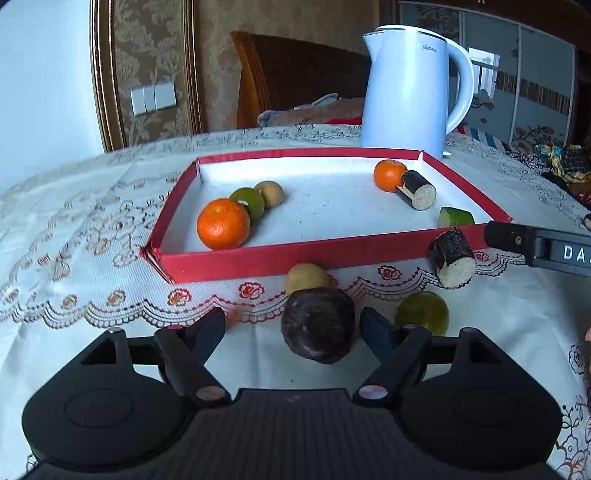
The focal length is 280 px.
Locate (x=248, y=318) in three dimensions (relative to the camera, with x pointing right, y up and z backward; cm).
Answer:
(-2.9, -4.7, -17.3)

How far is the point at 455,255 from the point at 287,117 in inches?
42.32

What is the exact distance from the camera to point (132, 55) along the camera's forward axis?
0.642 meters

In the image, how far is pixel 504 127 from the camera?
2411 millimetres

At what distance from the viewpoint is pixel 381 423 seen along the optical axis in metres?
0.048

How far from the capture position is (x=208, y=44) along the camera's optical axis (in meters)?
0.901

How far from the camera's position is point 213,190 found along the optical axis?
31.9 cm

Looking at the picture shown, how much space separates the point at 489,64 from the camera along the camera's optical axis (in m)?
2.153

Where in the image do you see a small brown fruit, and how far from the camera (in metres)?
(270, 193), 0.271 metres

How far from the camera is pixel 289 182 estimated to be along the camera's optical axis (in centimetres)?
33.3

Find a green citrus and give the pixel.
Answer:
(248, 199)

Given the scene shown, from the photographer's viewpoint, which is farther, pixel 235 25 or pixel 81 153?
pixel 235 25

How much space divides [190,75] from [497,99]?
3430mm

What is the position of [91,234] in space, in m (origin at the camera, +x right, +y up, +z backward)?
(-0.225, 0.013, -0.251)

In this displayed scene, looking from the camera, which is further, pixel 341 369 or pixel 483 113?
pixel 483 113

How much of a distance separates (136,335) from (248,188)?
0.163 metres

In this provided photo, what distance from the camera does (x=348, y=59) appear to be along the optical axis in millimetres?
1686

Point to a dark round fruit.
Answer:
(318, 329)

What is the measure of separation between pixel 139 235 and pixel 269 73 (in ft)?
3.824

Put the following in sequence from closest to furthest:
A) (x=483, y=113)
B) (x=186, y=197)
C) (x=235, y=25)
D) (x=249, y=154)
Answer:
1. (x=186, y=197)
2. (x=249, y=154)
3. (x=235, y=25)
4. (x=483, y=113)

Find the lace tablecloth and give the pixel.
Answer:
[74,295]
